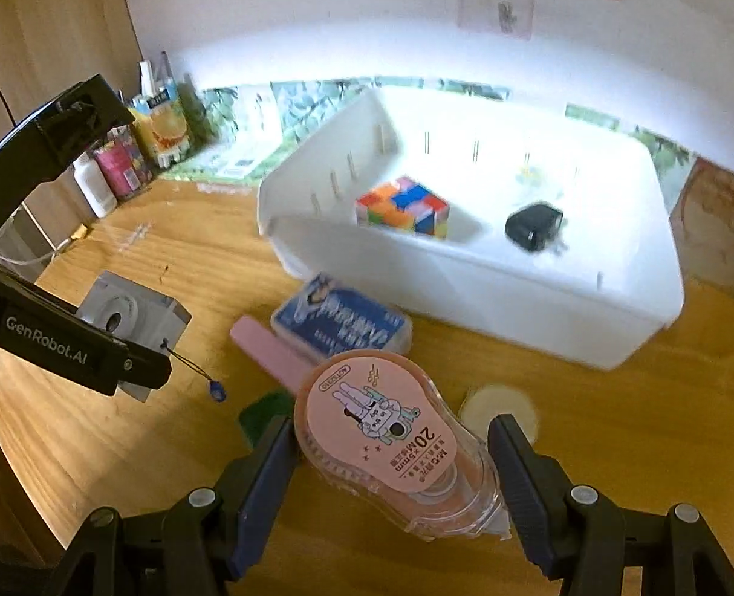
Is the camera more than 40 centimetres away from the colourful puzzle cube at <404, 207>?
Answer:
No
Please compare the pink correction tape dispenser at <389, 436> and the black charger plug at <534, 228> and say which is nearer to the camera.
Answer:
That would be the pink correction tape dispenser.
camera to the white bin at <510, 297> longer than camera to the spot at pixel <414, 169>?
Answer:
No
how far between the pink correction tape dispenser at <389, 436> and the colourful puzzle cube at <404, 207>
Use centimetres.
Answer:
roughly 21.8 centimetres
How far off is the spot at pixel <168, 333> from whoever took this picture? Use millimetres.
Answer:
I'd say 173 millimetres.
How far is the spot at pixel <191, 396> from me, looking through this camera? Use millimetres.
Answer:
265 millimetres or so.
